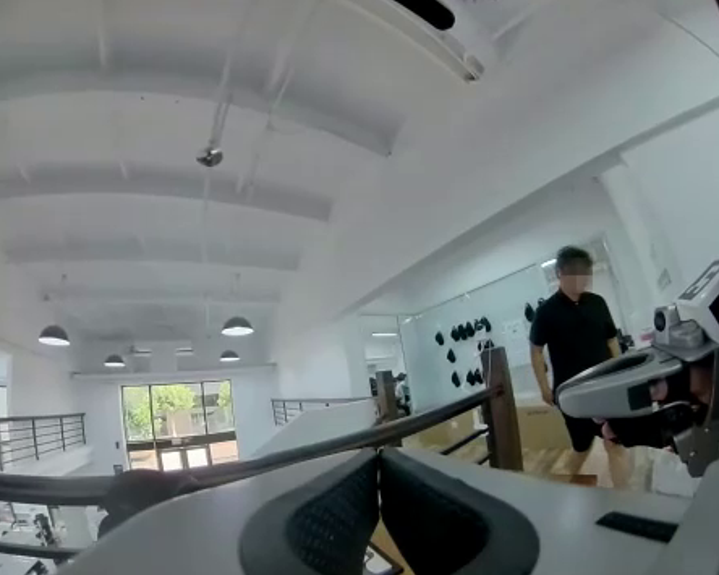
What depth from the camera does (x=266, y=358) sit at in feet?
20.223

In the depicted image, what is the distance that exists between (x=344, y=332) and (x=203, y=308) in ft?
12.706

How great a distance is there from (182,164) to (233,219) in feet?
3.718

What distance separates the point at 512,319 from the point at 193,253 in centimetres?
509.3

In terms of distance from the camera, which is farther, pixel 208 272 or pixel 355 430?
pixel 208 272

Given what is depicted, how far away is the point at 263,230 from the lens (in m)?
3.847

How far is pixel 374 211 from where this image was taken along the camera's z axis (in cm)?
274.6

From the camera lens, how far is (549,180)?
4.042ft

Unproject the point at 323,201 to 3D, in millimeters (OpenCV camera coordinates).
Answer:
(-528, -1252, 3541)

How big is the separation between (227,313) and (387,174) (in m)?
4.957

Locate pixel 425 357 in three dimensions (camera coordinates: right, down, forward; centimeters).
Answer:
(121.8, 127.6, 430.0)

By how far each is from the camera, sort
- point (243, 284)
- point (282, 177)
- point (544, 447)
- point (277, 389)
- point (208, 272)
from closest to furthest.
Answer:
1. point (544, 447)
2. point (282, 177)
3. point (208, 272)
4. point (243, 284)
5. point (277, 389)

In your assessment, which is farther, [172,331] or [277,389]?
[277,389]

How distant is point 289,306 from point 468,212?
4144 mm

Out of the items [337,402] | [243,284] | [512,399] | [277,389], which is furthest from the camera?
[277,389]

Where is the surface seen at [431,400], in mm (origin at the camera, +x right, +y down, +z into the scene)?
(1295, 2016, 3959)

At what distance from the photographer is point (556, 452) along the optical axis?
5.879ft

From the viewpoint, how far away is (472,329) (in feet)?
11.770

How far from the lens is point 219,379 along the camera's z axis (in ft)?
17.491

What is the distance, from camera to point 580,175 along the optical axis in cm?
114.0

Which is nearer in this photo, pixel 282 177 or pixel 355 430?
pixel 355 430

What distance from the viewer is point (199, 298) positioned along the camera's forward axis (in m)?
4.723

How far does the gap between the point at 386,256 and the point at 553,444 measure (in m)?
2.831
